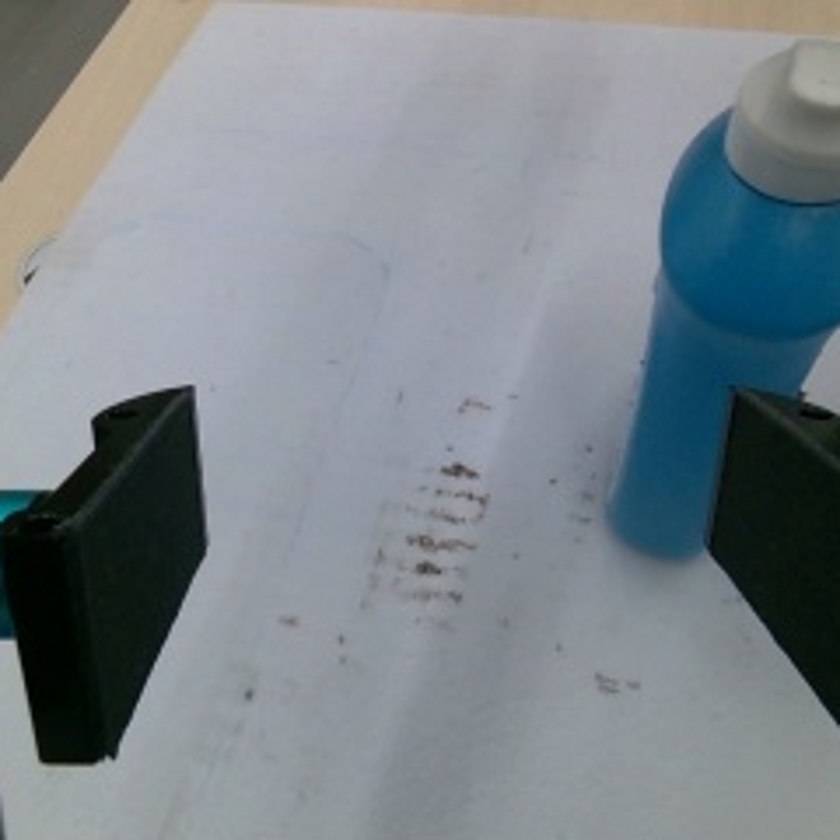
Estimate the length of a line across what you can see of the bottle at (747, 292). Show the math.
Real size ≈ 4.6 cm
Edges: (663, 236), (824, 343)
Apparent size = √((824 - 663)² + (343 - 236)²) = 193 px
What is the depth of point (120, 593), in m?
0.079
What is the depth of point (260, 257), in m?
0.410
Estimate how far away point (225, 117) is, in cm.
47.0
